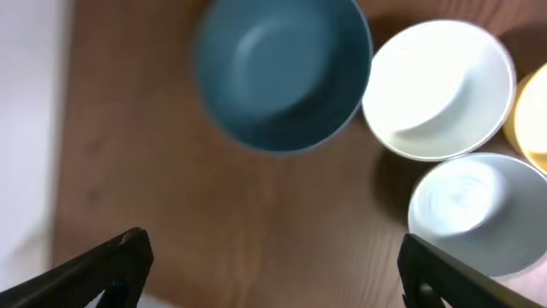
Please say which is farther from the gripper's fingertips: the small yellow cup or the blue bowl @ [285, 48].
the small yellow cup
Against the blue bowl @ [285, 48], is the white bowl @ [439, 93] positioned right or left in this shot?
right
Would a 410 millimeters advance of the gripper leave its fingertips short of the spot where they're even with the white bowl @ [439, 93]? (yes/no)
no
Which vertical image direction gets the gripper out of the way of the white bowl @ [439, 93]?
down
